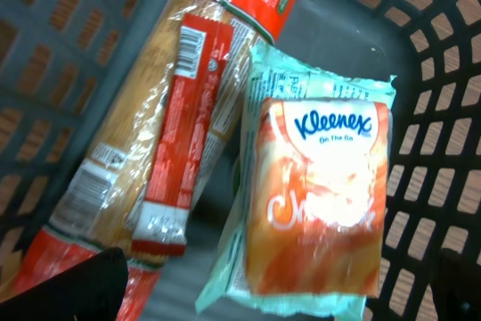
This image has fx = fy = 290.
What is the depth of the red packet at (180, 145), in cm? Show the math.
True size ~ 15.7 cm
Edge pixels: (156, 253), (209, 20)
Size in pixels = sqrt((209 - 156)**2 + (253 - 20)**2) = 239 px
Depth = focal length * true size / size in pixels = 290 * 15.7 / 239 = 19.1 cm
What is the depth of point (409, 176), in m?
0.220
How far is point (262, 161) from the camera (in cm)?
10.4
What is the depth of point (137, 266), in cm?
18.9
